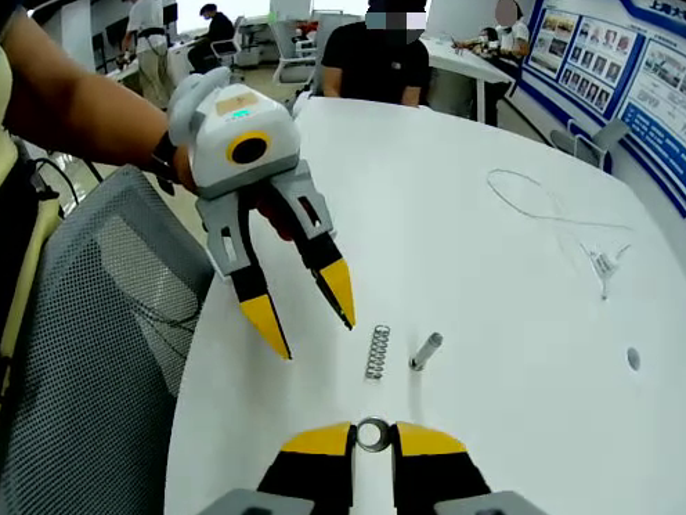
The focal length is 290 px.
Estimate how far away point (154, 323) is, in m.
0.234
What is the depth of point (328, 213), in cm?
20.7
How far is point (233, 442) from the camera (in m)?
0.207
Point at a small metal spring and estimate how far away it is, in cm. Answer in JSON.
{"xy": [383, 332], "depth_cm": 28.5}
